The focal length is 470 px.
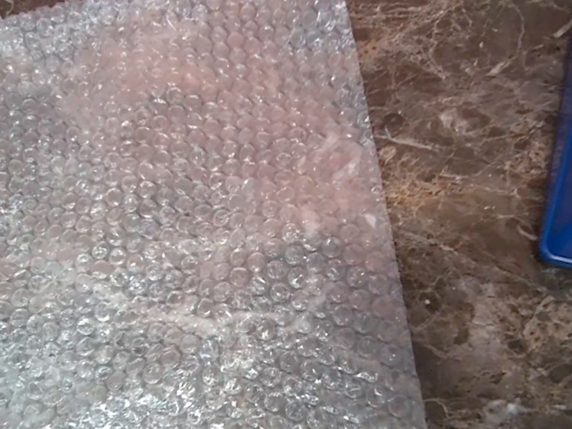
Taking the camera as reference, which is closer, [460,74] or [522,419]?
[522,419]

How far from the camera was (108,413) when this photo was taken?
0.711 feet

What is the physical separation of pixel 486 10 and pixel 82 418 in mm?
292

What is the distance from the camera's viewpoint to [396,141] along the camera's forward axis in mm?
249

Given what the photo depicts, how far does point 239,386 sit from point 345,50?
0.572ft

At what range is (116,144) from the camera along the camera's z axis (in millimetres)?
281

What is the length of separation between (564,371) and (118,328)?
0.210 metres

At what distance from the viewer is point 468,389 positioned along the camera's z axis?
0.627 feet

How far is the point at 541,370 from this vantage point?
0.188m

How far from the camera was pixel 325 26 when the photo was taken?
274 mm

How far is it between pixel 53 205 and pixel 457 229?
8.67 inches

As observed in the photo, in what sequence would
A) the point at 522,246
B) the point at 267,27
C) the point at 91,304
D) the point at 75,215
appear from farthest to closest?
the point at 267,27 → the point at 75,215 → the point at 91,304 → the point at 522,246

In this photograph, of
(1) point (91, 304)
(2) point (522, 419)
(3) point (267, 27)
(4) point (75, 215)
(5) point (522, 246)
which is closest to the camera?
(2) point (522, 419)

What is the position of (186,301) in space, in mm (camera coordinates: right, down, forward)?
(-49, 42, 234)

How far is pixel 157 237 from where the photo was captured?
0.252 m

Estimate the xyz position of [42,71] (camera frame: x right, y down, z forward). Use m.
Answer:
(-0.152, -0.081, 0.318)

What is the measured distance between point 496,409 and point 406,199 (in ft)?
0.332

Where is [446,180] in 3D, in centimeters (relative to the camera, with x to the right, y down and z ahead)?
(8.1, -1.4, 23.4)

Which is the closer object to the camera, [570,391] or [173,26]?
[570,391]

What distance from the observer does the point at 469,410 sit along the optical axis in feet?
0.614

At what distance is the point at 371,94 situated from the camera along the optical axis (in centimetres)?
26.5

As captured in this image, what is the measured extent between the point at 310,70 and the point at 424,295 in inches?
5.30

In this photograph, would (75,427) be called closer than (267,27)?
Yes
